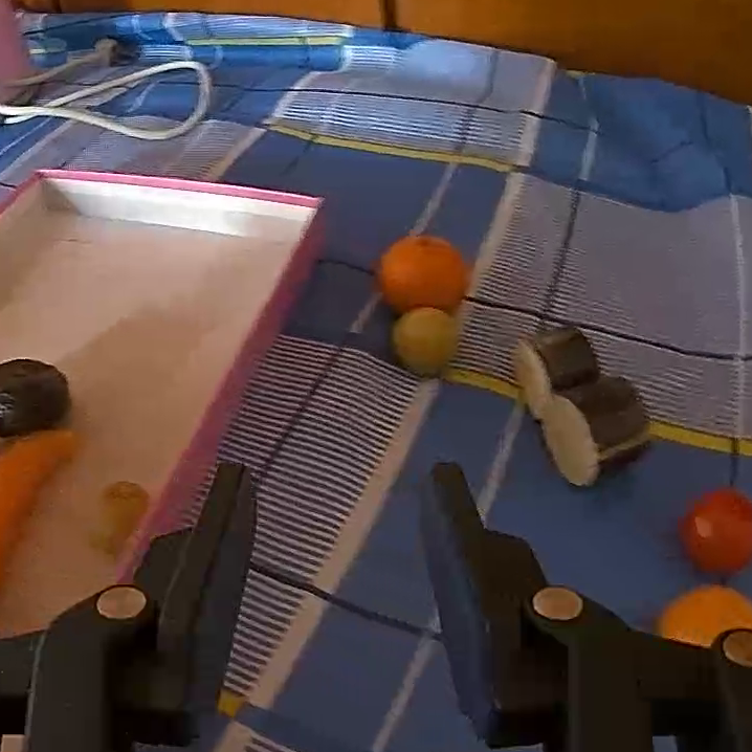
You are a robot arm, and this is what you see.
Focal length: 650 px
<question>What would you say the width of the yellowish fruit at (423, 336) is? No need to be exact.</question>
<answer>26 millimeters.</answer>
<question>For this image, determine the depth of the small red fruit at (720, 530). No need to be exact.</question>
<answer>174 millimeters.</answer>
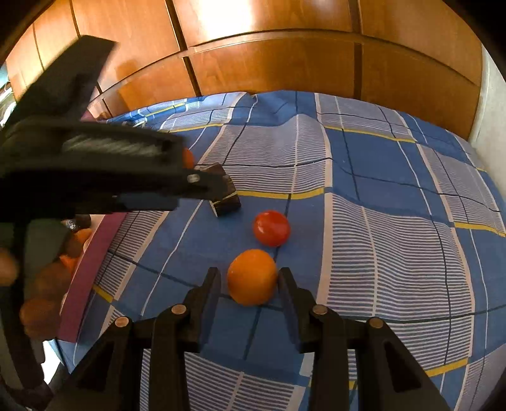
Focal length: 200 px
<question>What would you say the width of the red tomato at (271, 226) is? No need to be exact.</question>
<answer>29 millimeters.</answer>
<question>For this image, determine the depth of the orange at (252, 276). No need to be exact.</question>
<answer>116 millimeters.</answer>
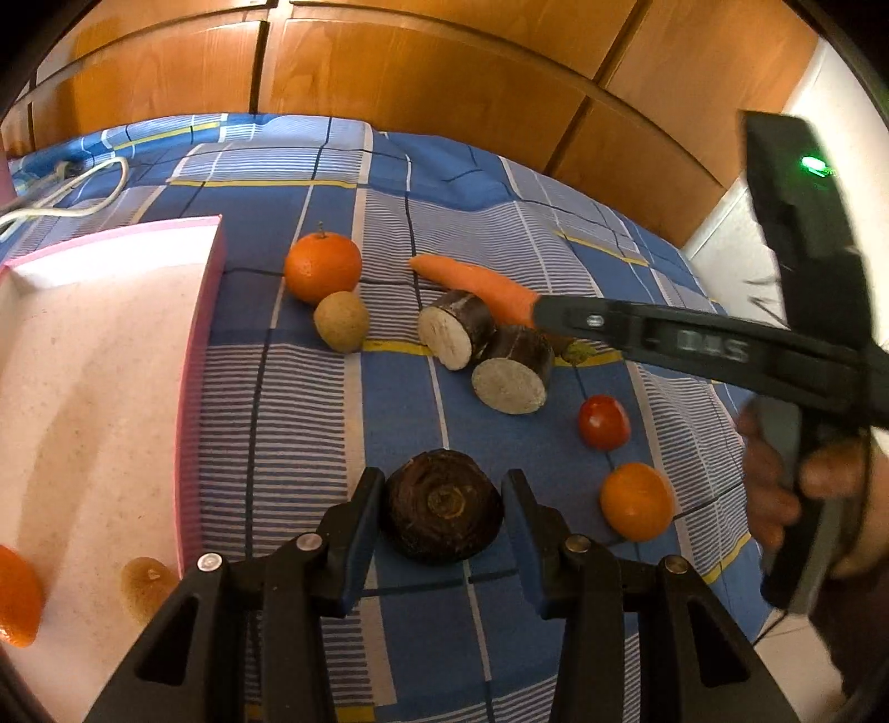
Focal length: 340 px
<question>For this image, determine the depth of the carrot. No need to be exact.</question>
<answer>179 millimeters.</answer>
